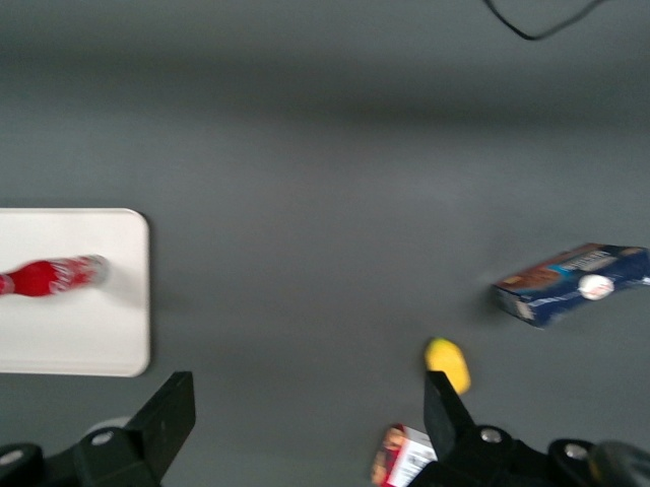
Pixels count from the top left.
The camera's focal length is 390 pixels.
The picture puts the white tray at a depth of 61.6 cm.
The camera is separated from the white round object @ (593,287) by 48.0 cm.
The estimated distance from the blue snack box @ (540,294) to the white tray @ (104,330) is 64.4 cm.
